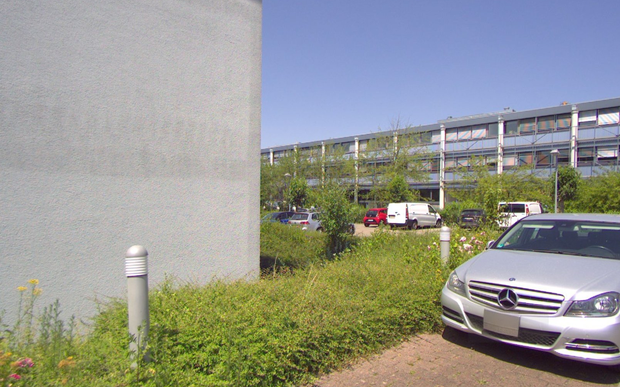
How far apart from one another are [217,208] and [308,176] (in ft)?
138

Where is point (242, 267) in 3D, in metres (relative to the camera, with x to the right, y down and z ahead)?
(-1.46, 1.53, 8.07)

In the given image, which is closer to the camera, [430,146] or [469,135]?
[469,135]

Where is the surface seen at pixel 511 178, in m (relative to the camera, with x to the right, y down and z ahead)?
(17.36, -1.20, 33.29)

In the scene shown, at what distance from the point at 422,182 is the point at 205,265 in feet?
115

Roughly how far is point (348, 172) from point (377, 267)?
133 ft

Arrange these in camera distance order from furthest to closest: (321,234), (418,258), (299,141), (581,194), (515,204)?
(299,141), (581,194), (515,204), (321,234), (418,258)

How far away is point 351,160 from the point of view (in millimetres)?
48888

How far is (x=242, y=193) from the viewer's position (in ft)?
26.5

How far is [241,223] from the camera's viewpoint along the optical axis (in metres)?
8.04

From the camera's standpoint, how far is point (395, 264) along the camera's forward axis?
21.0ft

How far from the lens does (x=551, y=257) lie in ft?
13.7

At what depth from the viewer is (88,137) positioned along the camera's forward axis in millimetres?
6105

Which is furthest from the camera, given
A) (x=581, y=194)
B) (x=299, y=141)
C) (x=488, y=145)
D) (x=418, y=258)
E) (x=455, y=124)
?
(x=299, y=141)

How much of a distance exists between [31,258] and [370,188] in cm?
3637

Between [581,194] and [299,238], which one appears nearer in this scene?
[299,238]

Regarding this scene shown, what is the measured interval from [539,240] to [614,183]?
78.3ft

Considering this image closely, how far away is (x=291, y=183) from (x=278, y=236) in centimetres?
525

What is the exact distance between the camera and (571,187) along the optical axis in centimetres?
2188

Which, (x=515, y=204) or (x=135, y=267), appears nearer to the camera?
(x=135, y=267)

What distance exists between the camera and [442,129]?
1676 inches

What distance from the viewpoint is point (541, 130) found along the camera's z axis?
36.2 m

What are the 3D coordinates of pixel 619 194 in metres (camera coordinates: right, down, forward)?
(18.44, 0.07, 23.23)
